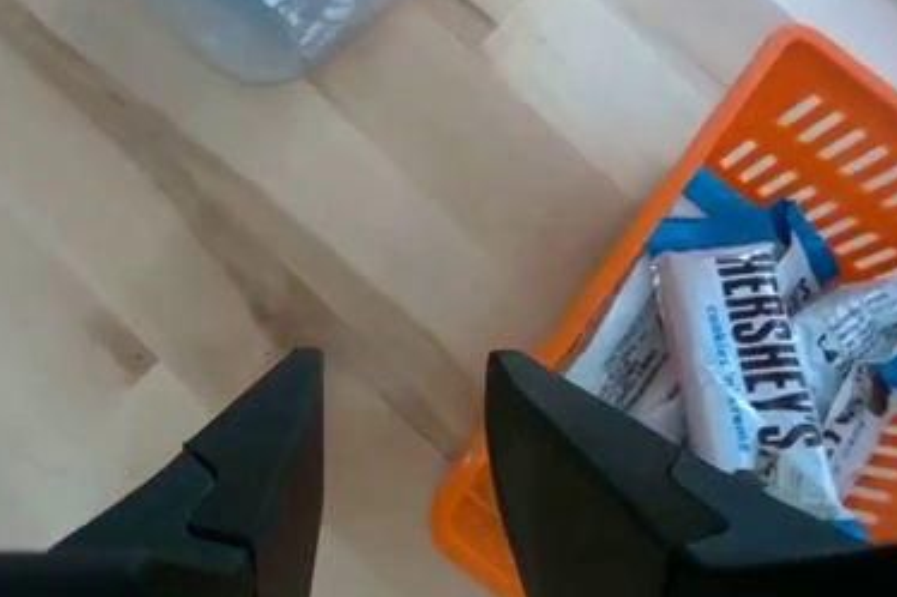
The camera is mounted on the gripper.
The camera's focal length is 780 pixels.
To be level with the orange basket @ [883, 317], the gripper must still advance 0.086m.
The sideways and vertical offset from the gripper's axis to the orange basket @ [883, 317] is 0.127m right and 0.028m down.
